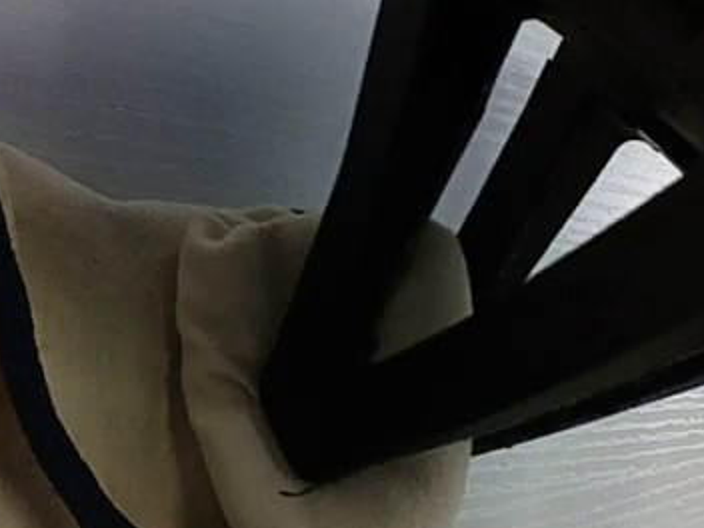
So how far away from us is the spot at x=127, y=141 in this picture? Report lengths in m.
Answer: 0.105 m
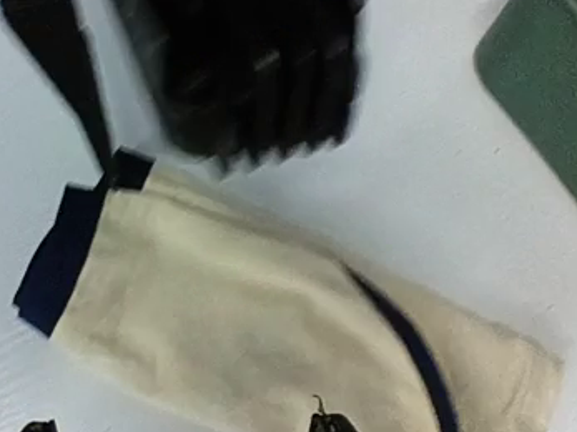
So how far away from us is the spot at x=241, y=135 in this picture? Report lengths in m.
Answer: 0.085 m
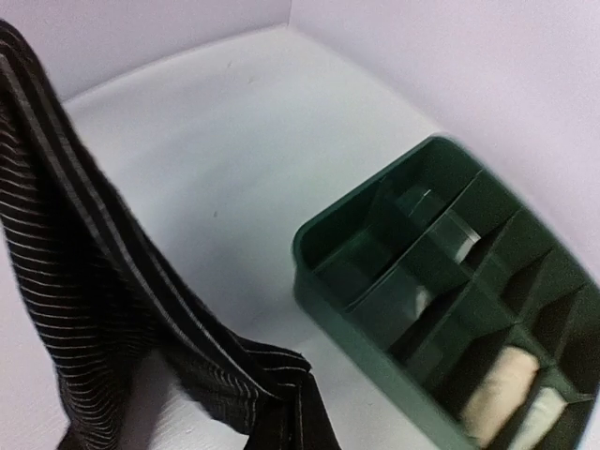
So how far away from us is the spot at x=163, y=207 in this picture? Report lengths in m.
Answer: 0.327 m
